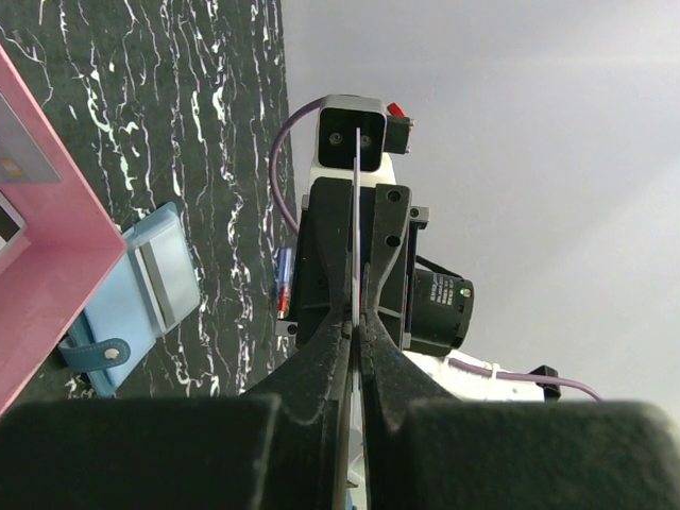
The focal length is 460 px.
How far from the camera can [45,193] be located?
0.858 feet

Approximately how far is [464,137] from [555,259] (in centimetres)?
25.6

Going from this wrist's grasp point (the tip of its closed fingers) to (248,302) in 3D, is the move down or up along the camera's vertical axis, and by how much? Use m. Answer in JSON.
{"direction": "down", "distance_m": 0.045}

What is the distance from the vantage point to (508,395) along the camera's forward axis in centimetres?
42.9

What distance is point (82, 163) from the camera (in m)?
0.347

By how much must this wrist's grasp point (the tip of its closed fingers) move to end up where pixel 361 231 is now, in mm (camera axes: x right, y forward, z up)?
(8, 114, 33)

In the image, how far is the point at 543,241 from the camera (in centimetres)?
75.3

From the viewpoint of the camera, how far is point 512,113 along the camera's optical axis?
70.4cm

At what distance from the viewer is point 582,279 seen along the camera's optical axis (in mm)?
753

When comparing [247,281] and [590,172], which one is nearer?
[247,281]

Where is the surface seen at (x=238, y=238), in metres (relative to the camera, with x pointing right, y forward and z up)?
(-0.129, 0.598, 0.021)

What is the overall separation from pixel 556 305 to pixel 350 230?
653mm

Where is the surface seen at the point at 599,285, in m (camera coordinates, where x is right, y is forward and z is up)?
(0.438, 0.748, -0.051)

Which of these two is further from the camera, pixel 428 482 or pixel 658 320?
pixel 658 320

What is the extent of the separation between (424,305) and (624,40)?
0.558 metres

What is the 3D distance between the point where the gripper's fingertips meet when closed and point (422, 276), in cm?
20.9

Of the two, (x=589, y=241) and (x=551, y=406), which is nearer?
(x=551, y=406)

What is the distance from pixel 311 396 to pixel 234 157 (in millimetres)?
541

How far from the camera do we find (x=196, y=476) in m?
0.031

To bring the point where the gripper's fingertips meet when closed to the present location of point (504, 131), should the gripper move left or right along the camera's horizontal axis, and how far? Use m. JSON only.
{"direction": "right", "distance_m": 0.256}

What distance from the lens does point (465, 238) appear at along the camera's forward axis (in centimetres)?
78.9

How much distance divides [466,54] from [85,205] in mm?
616

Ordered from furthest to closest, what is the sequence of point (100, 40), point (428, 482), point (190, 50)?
1. point (190, 50)
2. point (100, 40)
3. point (428, 482)

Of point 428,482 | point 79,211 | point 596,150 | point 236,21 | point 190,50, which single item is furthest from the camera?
point 596,150

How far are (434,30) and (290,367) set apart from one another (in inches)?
28.44

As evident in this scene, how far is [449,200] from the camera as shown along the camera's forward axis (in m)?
0.775

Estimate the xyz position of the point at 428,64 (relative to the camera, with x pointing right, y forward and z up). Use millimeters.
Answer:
(140, 714, 298)
